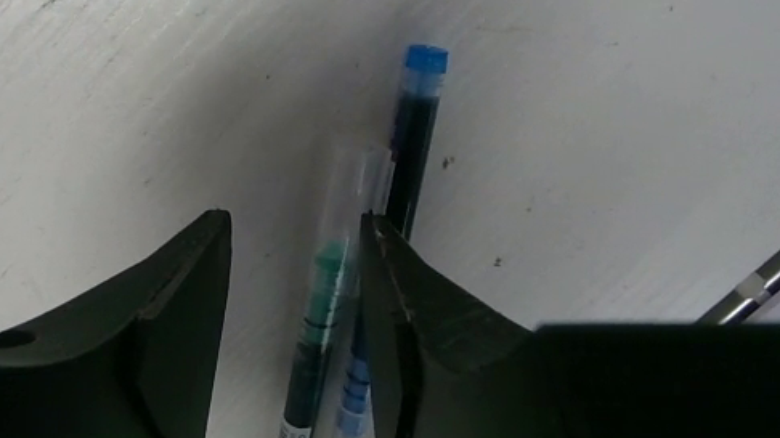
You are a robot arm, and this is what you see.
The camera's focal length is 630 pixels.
Input: How far does the green pen at 315,331 sit to either side of the jaws?
Output: Right: 0.5 cm
Input: Is the gap between the fingertips and the thin silver rod at 777,271 smaller than 30 cm?
A) Yes
B) No
Output: A
